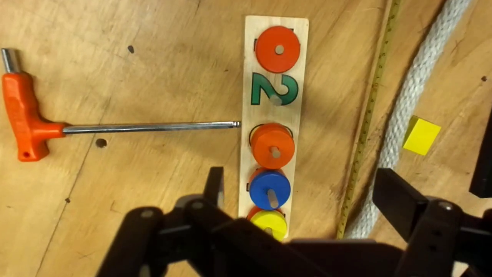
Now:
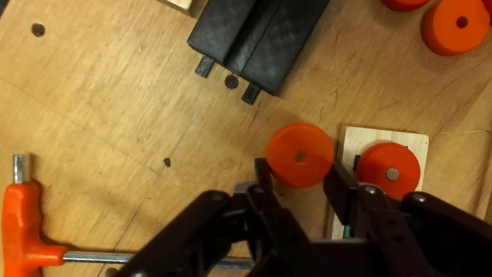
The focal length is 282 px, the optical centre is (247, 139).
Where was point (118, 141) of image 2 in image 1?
[86, 33]
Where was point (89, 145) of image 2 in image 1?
[61, 38]
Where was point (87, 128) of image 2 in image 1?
[56, 22]
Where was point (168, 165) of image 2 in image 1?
[132, 51]
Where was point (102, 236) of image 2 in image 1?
[88, 115]
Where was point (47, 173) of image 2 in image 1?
[30, 64]
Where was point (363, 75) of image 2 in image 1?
out of view
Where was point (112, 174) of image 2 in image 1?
[86, 62]
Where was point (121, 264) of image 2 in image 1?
[109, 134]
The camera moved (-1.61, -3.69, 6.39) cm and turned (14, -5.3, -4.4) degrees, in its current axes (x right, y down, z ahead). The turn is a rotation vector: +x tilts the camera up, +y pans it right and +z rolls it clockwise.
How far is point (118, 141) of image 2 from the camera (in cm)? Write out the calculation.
In image 1: (86, 33)
Lens distortion: small
With the camera's turn undone = (86, 33) rotated by (-14, 5.3, 4.4) degrees = (132, 100)
Disparity in y = 100 - 141 = -41 px
Pixels from centre = 100 - 139 = -39 px
Depth = (focal length * move down - pixels from centre * move ahead) / disparity = (282 * (-3.69) - (-39) * 6.39) / (-41) = (-1040.58 - (-249.21)) / (-41) = -791.37 / (-41) = 19.3 cm
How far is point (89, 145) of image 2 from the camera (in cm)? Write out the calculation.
In image 1: (61, 38)
Lens distortion: small
With the camera's turn undone = (61, 38) rotated by (-14, 5.3, 4.4) degrees = (110, 103)
Disparity in y = 103 - 145 = -42 px
Pixels from centre = 103 - 139 = -36 px
Depth = (focal length * move down - pixels from centre * move ahead) / disparity = (282 * (-3.69) - (-36) * 6.39) / (-42) = (-1040.58 - (-230.04)) / (-42) = -810.54 / (-42) = 19.3 cm
